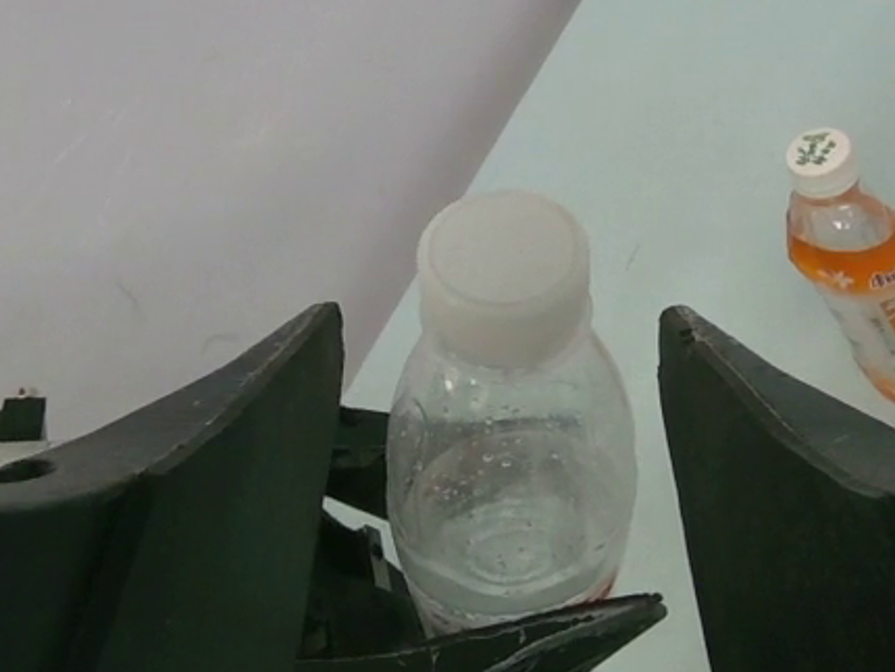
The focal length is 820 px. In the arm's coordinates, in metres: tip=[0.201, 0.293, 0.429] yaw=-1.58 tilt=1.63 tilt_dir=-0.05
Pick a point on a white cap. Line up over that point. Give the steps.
White cap: at (821, 159)
Going straight down, the gripper lands at: (497, 325)
Gap right in the image ≈ 0.042 m
Gap up in the image ≈ 0.182 m
Image right, in the arm's axes = (cos(yaw), sin(yaw)) = (cos(-1.58), sin(-1.58)) = (-0.009, -1.000)
Image up, in the arm's axes = (-sin(yaw), cos(yaw)) = (1.000, -0.009)
Move = gap right × image right + gap up × image up = 0.042 × (-0.009, -1.000) + 0.182 × (1.000, -0.009) = (0.182, -0.044) m
Target = tip + move = (0.201, 0.293) + (0.182, -0.044) = (0.383, 0.249) m
Length of the move = √(0.182² + (-0.044)²) = 0.187 m
Lined up before moving (within 0.02 m)? 0.187 ≥ 0.02, so no
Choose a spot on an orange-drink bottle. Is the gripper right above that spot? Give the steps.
Orange-drink bottle: at (879, 302)
Going straight down, the gripper lands at: (497, 325)
Gap right in the image ≈ 0.035 m
Gap up in the image ≈ 0.158 m
Image right, in the arm's axes = (cos(yaw), sin(yaw)) = (cos(-1.58), sin(-1.58)) = (-0.009, -1.000)
Image up, in the arm's axes = (-sin(yaw), cos(yaw)) = (1.000, -0.009)
Move = gap right × image right + gap up × image up = 0.035 × (-0.009, -1.000) + 0.158 × (1.000, -0.009) = (0.158, -0.036) m
Target = tip + move = (0.201, 0.293) + (0.158, -0.036) = (0.359, 0.257) m
Length of the move = √(0.158² + (-0.036)²) = 0.162 m
Lined up (within 0.02 m)? 0.162 ≥ 0.02, so no
